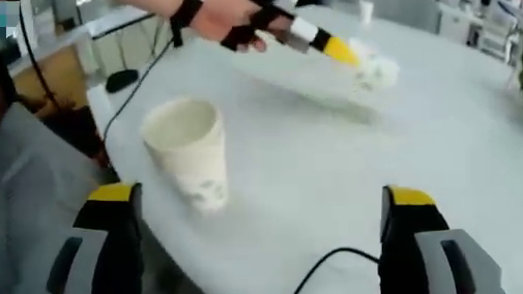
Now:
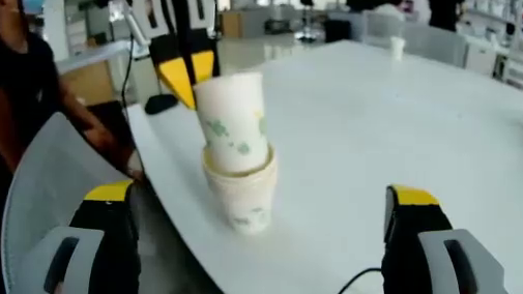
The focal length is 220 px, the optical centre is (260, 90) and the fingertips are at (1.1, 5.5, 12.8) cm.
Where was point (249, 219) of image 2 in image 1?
[202, 195]
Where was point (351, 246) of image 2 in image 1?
[326, 218]
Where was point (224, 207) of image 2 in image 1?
[177, 183]
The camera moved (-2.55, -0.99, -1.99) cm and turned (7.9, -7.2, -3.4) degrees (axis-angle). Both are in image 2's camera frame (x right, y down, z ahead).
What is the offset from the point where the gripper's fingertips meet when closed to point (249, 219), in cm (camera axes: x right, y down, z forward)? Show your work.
In image 1: (202, 195)
Lens distortion: too large to triangulate
Estimated depth ≈ 20.4 cm
Right of the camera ≈ -1.2 cm
Down from the camera ≈ 13.7 cm
Offset = (right, down, depth) − fingertips = (-1.2, 13.7, 20.4) − (1.1, 5.5, 12.8) = (-2.3, 8.2, 7.6) cm
Is that point where the fingertips would close? no
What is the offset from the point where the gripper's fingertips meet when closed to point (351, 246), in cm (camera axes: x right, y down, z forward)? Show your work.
In image 1: (326, 218)
Lens distortion: too large to triangulate
Estimated depth ≈ 18.6 cm
Right of the camera ≈ 10.3 cm
Down from the camera ≈ 17.7 cm
Offset = (right, down, depth) − fingertips = (10.3, 17.7, 18.6) − (1.1, 5.5, 12.8) = (9.2, 12.2, 5.8) cm
Is that point where the fingertips would close? no
